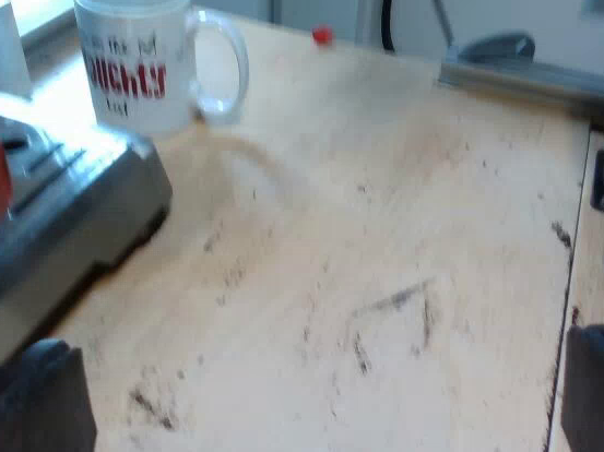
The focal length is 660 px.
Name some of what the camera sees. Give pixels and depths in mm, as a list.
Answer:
- mug (138, 51): 457 mm

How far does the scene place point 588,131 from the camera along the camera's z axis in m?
0.547

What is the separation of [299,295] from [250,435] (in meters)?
0.096

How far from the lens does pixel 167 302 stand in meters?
0.372

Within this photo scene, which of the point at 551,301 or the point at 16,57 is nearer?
the point at 551,301

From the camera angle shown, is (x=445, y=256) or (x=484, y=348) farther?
(x=445, y=256)

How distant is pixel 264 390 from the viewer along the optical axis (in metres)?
0.330

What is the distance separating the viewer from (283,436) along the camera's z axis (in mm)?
310

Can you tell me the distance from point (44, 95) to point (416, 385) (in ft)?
1.253

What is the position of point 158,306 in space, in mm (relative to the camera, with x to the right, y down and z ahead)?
(-80, 45, 370)

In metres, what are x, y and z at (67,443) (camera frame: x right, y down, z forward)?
(-0.039, 0.036, 0.111)

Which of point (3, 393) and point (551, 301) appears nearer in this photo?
point (3, 393)

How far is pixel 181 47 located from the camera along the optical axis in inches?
18.60

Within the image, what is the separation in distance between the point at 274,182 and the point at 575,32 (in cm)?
89.3

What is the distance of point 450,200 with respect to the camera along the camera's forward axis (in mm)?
463

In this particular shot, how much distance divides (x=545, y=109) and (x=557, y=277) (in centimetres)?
21.7

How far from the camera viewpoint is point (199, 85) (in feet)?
1.703

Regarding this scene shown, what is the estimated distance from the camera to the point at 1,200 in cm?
14.7
